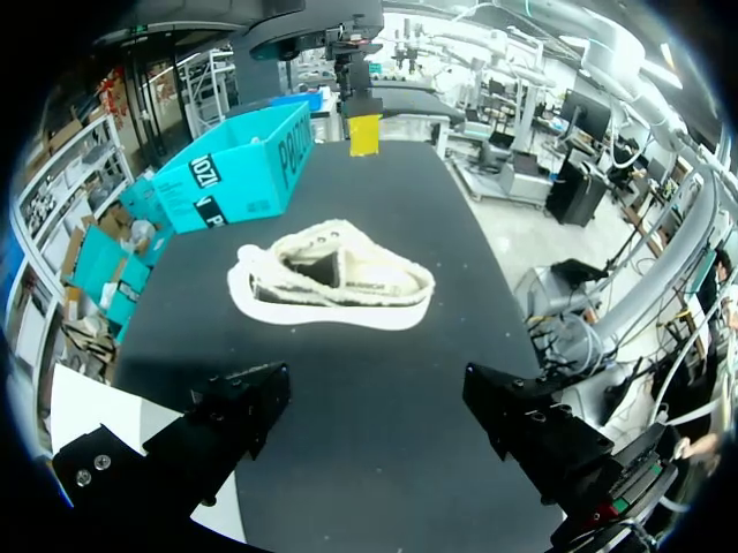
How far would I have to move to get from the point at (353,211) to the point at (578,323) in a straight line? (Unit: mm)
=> In the real scene, the point at (353,211) and the point at (578,323) are separated by 961 millimetres, point to point.
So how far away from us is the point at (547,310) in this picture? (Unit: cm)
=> The camera is separated from the point at (547,310) by 84.1 centimetres.
